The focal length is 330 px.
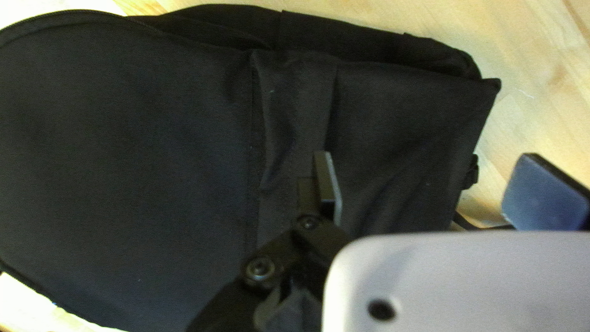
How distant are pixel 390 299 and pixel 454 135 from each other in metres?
0.23

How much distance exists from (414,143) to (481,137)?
14.1 cm

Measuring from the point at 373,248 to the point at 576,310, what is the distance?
0.04m

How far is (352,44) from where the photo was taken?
0.987 ft

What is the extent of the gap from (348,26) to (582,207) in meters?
0.24

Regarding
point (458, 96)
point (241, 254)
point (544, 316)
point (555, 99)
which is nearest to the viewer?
point (544, 316)

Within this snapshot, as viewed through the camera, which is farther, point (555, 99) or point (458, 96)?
point (555, 99)

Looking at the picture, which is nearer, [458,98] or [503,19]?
[458,98]

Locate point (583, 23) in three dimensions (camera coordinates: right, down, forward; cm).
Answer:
(28.7, -13.6, 31.7)

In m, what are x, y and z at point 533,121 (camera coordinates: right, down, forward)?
(0.263, -0.043, 0.349)

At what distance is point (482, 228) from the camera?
38.4 centimetres

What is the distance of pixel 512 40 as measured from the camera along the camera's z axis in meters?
0.32

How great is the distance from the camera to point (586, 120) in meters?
0.35

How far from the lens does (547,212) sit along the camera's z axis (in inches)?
4.99

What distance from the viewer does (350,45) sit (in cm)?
30.0

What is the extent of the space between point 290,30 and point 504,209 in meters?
0.23

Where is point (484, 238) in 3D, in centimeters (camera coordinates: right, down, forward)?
(4.7, 1.9, 7.9)

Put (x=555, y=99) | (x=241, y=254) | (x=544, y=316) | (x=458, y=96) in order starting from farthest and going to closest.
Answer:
(x=555, y=99), (x=241, y=254), (x=458, y=96), (x=544, y=316)

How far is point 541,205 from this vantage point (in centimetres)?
13.0

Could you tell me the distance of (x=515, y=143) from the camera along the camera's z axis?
0.36 m

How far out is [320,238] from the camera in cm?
9.8

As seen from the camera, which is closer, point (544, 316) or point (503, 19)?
point (544, 316)

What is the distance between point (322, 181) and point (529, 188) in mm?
90
